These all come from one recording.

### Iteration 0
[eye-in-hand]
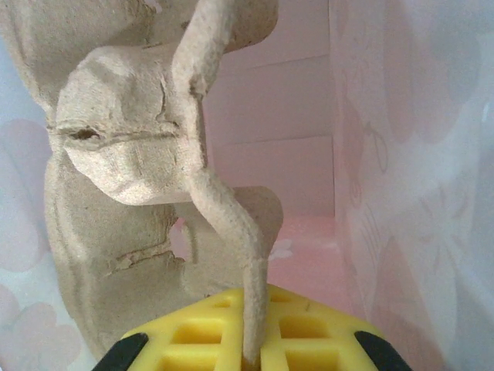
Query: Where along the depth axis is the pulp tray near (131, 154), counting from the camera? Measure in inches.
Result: roughly 2.9 inches

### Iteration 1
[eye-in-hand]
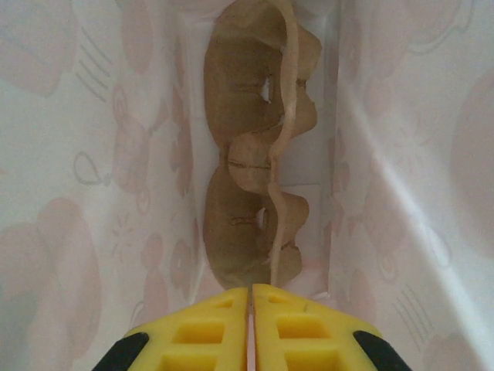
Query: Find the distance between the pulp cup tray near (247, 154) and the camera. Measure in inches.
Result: roughly 8.0 inches
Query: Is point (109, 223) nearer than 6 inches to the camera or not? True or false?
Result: true
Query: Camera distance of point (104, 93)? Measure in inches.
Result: roughly 4.6 inches
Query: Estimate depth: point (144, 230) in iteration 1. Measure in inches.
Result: roughly 6.1 inches
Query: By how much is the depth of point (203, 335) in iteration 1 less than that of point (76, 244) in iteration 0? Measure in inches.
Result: 1.0 inches
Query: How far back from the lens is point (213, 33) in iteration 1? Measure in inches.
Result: roughly 8.5 inches
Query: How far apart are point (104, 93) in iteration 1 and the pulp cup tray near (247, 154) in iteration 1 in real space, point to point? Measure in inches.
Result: roughly 4.1 inches
